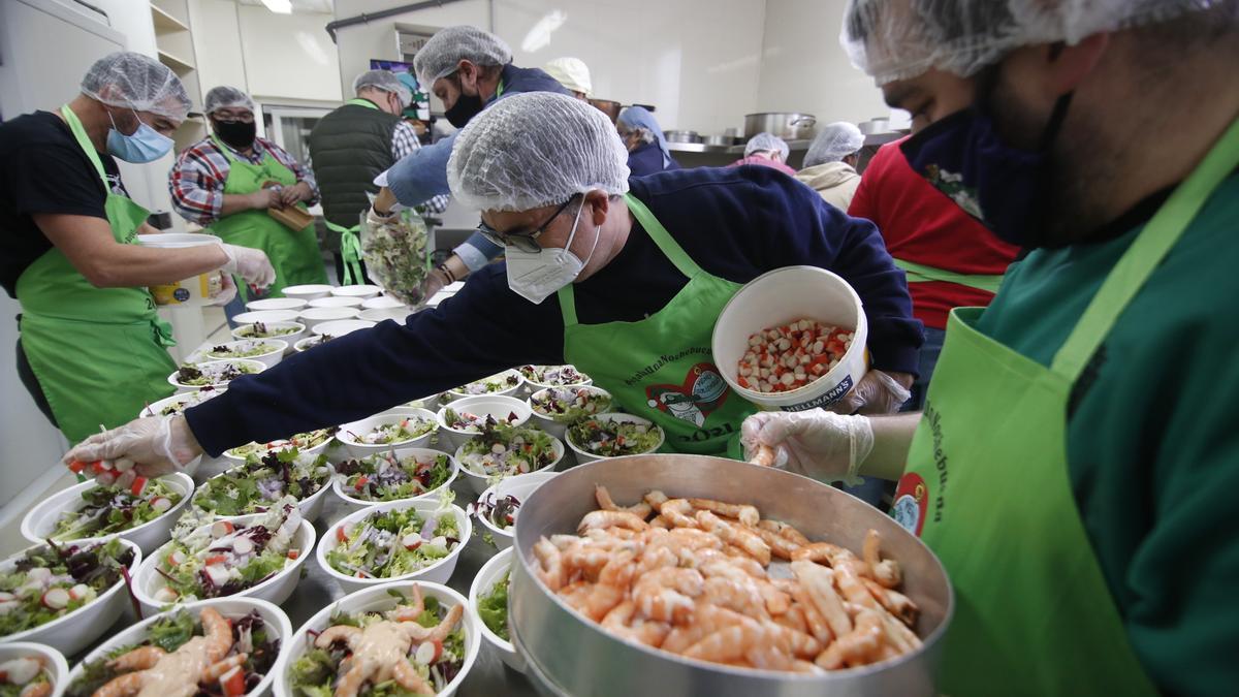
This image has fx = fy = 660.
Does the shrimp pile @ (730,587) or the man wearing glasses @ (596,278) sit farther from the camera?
I think the man wearing glasses.

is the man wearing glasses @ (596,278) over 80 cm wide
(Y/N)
N

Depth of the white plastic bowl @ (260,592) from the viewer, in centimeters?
69.6 cm, roughly.

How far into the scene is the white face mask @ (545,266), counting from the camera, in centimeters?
Around 86.9 cm.

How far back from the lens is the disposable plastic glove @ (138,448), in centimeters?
83.0 cm, roughly.

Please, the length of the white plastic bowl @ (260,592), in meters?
Maybe 0.191 m.

